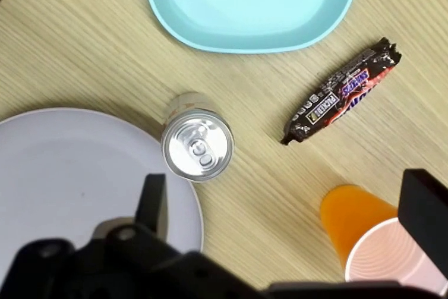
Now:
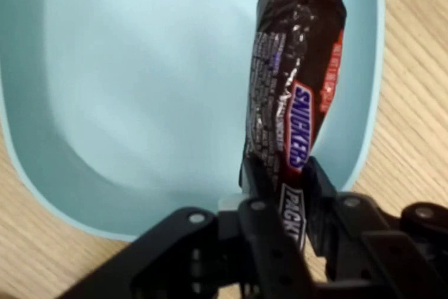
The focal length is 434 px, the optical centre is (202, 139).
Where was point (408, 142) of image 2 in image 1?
out of view
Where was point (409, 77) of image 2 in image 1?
out of view
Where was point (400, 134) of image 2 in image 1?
out of view
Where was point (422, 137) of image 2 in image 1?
out of view
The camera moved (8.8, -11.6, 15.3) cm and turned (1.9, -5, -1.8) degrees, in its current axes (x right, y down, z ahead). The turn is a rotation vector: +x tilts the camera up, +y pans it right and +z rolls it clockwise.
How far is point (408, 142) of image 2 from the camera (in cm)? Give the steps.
Match in image 1: out of view, so can't triangulate
Depth by eye ≈ 24.7 cm
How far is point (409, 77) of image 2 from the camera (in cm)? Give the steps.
Match in image 1: out of view, so can't triangulate
Depth by eye ≈ 23.9 cm
